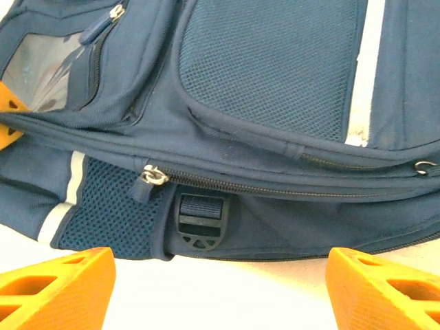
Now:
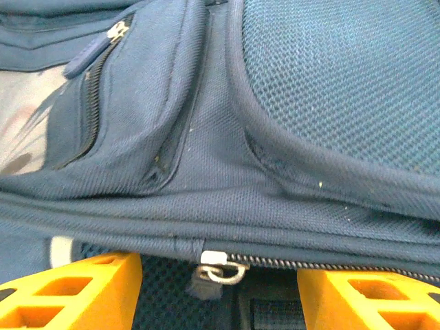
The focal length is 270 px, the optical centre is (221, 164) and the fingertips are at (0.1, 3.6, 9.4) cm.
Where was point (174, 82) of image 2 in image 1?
[143, 62]
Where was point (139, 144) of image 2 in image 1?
[119, 100]
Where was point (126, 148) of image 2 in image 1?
[112, 102]
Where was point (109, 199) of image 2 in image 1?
[103, 130]
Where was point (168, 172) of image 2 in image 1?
[137, 116]
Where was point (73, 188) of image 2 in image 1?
[85, 123]
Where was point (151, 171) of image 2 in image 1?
[127, 115]
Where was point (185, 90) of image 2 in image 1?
[150, 67]
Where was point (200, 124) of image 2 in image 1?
[160, 88]
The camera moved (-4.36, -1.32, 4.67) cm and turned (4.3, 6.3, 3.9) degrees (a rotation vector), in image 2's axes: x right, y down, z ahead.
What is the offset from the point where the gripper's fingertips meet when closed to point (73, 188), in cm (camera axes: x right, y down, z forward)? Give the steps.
In image 1: (85, 123)
Lens distortion: small
Without the rotation = (85, 123) rotated by (-4.3, -6.3, -3.9) degrees = (45, 152)
Shift in y = 152 - 188 = -36 px
Pixels from centre = 152 - 164 = -12 px
Depth = (focal length · move down - pixels from centre · move ahead) / shift = (270 · (-1.32) - (-12) · 4.67) / (-36) = (-356.4 - (-56.04)) / (-36) = -300.36 / (-36) = 8.3 cm
Right of the camera = (x - centre x) · depth / focal length = (73 - 221) · 8.3 / 270 = -4.5 cm
Down from the camera = (y - centre y) · depth / focal length = (188 - 164) · 8.3 / 270 = 0.7 cm
Offset = (right, down, depth) - fingertips = (-4.5, 0.7, 8.3) - (0.1, 3.6, 9.4) = (-4.6, -2.9, -1.1) cm
Would closing now pinch that exact spot? no
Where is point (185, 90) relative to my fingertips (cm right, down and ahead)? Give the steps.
In image 1: (150, 67)
Lens distortion: small
Without the rotation = (150, 67) rotated by (-4.3, -6.3, -3.9) degrees = (113, 92)
Shift in x = 113 - 185 = -72 px
Pixels from centre = 113 - 221 = -108 px
Depth = (focal length · move right - pixels from centre · move ahead) / shift = (270 · (-4.36) - (-108) · 4.67) / (-72) = (-1177.2 - (-504.36)) / (-72) = -672.84 / (-72) = 9.3 cm
Right of the camera = (x - centre x) · depth / focal length = (185 - 221) · 9.3 / 270 = -1.2 cm
Down from the camera = (y - centre y) · depth / focal length = (90 - 164) · 9.3 / 270 = -2.5 cm
Offset = (right, down, depth) - fingertips = (-1.2, -2.5, 9.3) - (0.1, 3.6, 9.4) = (-1.3, -6.1, -0.1) cm
Would closing now pinch that exact spot? no
